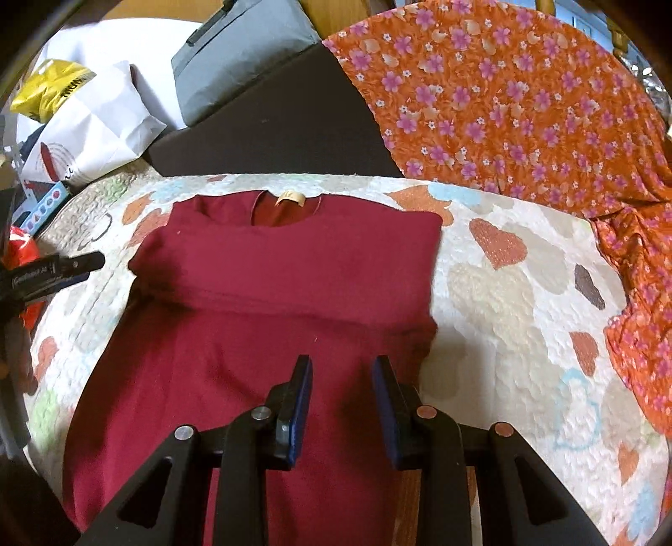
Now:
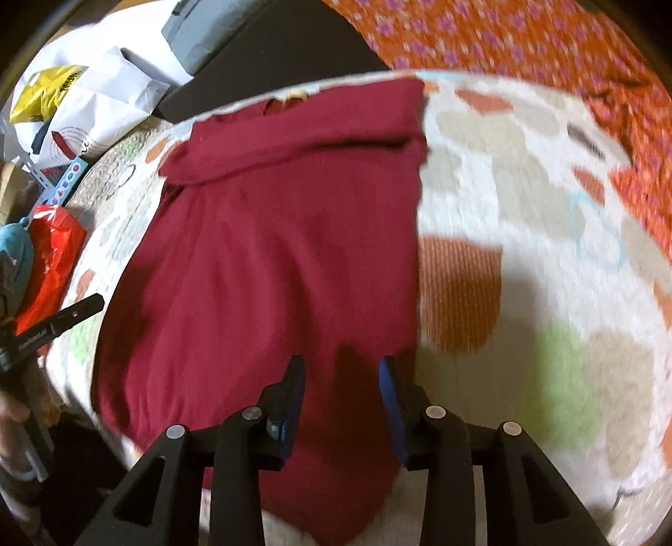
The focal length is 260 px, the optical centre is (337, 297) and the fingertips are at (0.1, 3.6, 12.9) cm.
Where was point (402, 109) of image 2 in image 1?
[412, 282]
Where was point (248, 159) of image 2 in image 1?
[227, 298]
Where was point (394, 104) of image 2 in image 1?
[403, 268]
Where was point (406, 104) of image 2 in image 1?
[418, 271]
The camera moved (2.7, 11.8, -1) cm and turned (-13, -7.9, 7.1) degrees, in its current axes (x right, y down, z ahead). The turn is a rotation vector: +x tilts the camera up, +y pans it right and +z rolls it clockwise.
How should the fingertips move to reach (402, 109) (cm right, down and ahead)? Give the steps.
Same point in image 1: (412, 282)
Lens distortion: too large to triangulate
Depth by eye ≈ 20.9 cm
Right of the camera ≈ 6.6 cm
Down from the camera ≈ -19.3 cm
Offset = (right, down, depth) - fingertips = (6.6, -19.3, 20.9) - (0.1, 3.6, 12.9) = (6.5, -22.9, 8.0) cm
Between the fingers? no
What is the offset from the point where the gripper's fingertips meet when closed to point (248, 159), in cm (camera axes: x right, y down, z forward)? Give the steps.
Same point in image 1: (227, 298)
Lens distortion: too large to triangulate
Depth by eye ≈ 26.3 cm
Right of the camera ≈ -10.6 cm
Down from the camera ≈ -16.4 cm
Offset = (right, down, depth) - fingertips = (-10.6, -16.4, 26.3) - (0.1, 3.6, 12.9) = (-10.7, -20.0, 13.4) cm
Between the fingers? no
